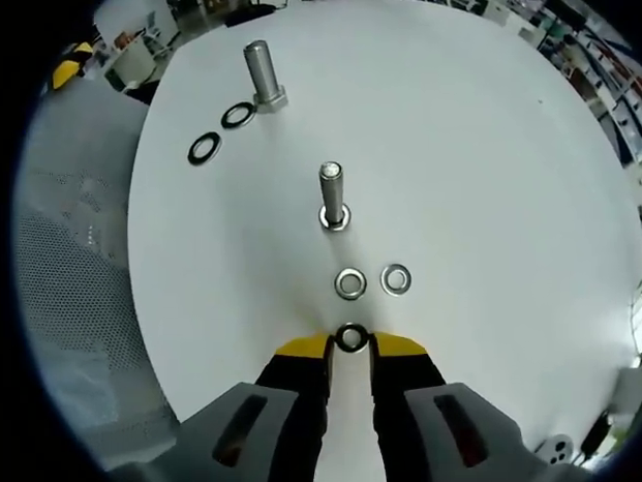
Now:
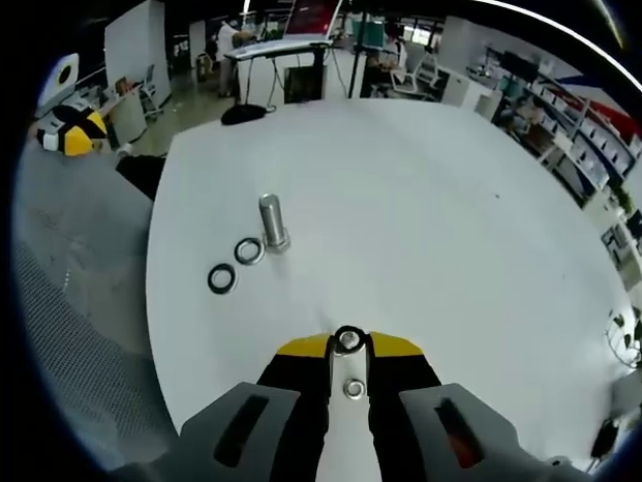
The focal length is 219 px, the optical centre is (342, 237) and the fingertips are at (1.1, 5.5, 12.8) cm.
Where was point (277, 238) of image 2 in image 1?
[270, 93]
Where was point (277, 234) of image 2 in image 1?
[270, 88]
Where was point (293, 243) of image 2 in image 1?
[290, 104]
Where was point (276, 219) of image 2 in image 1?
[267, 69]
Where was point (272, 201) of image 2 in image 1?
[260, 43]
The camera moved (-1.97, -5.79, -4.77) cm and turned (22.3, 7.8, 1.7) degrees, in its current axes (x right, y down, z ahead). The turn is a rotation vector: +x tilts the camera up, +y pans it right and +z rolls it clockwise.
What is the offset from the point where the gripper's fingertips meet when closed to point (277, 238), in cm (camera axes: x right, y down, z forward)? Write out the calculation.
In image 1: (270, 93)
Lens distortion: too large to triangulate
Depth: about 22.0 cm
Right of the camera: about -6.7 cm
Down from the camera: about 0.1 cm
From the fingertips = (right, down, depth) - fingertips = (-6.7, 0.1, 22.0) - (1.1, 5.5, 12.8) = (-7.8, -5.4, 9.2) cm
Between the fingers? no
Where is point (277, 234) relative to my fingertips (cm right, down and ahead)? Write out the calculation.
In image 1: (270, 88)
Lens distortion: too large to triangulate
Depth: about 21.6 cm
Right of the camera: about -6.6 cm
Down from the camera: about -0.3 cm
From the fingertips = (right, down, depth) - fingertips = (-6.6, -0.3, 21.6) - (1.1, 5.5, 12.8) = (-7.7, -5.8, 8.8) cm
Between the fingers? no
